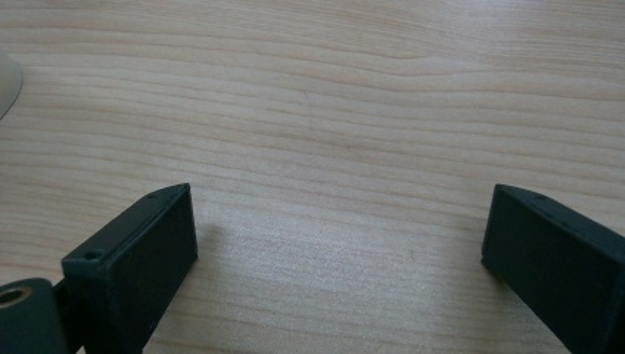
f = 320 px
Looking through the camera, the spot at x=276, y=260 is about 4.5 inches away.
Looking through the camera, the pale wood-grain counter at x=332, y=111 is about 5.6 inches away.
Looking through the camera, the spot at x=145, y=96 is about 5.7 inches away.
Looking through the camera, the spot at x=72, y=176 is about 5.0 inches away.
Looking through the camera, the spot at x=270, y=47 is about 6.2 inches away.
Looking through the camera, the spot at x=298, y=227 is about 4.7 inches away.
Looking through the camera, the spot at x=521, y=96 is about 5.7 inches away.
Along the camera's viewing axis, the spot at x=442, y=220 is 4.7 inches out.
